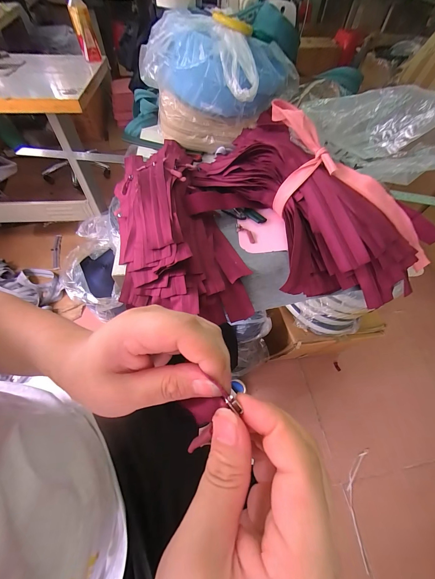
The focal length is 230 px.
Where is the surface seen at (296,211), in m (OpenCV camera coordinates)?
(0.126, -0.124, 0.366)

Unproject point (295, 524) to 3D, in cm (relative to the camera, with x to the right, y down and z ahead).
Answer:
(3.2, 9.6, 9.3)

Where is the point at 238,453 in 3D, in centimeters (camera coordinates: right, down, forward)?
(1.1, 8.4, 11.7)

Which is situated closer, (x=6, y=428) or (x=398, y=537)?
(x=6, y=428)

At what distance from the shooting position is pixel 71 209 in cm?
107.7

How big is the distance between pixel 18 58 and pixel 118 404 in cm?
124.9

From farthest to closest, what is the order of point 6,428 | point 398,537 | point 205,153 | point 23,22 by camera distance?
point 23,22 → point 398,537 → point 205,153 → point 6,428

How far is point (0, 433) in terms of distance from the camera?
23.4 cm

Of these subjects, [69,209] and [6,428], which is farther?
[69,209]

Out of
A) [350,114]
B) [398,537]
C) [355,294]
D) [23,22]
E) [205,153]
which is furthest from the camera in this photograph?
[23,22]

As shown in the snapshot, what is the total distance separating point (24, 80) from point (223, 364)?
1.168 meters

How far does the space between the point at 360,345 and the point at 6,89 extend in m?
1.668

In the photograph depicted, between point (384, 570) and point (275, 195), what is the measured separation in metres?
1.101

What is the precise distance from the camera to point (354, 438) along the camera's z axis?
863 mm

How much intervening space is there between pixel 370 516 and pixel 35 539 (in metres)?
0.988

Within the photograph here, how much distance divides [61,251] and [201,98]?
1.146m

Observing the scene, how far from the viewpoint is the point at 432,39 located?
1145 millimetres

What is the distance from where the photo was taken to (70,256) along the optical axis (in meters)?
0.966

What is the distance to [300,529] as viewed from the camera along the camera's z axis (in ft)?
0.302

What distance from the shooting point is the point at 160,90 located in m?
0.473

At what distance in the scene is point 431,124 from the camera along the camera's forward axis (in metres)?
0.328

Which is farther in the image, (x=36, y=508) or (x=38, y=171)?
(x=38, y=171)

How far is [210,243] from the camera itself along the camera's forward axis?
383 mm
